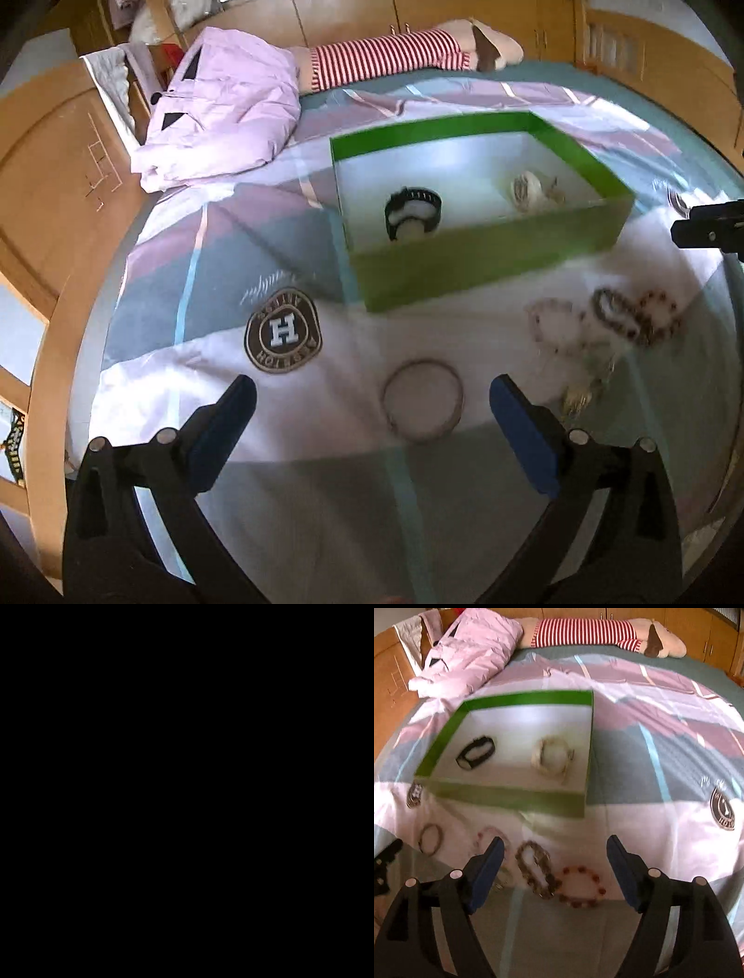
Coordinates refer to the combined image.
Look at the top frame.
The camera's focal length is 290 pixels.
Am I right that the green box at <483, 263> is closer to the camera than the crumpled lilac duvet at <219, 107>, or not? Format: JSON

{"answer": true}

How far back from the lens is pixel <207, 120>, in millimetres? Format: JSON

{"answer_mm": 431}

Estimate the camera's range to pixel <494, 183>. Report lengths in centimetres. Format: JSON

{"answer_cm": 30.9}

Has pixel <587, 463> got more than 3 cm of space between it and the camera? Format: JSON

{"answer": true}

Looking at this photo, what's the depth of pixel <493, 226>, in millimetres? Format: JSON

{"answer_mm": 177}

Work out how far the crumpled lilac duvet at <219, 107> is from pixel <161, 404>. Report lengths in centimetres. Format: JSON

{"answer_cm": 53.6}

